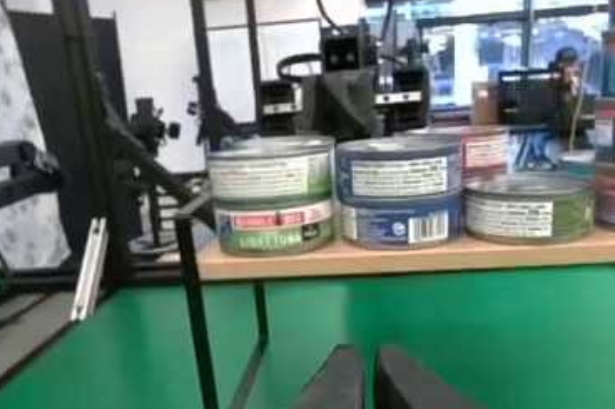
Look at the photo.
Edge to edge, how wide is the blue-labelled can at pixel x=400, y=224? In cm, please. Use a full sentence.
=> The breadth of the blue-labelled can at pixel x=400, y=224 is about 3.1 cm.
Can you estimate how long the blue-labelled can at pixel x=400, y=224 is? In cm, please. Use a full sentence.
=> Tip to tip, the blue-labelled can at pixel x=400, y=224 measures about 8.0 cm.
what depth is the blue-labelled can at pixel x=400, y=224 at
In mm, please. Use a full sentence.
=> The distance between the lens and the blue-labelled can at pixel x=400, y=224 is 346 mm.
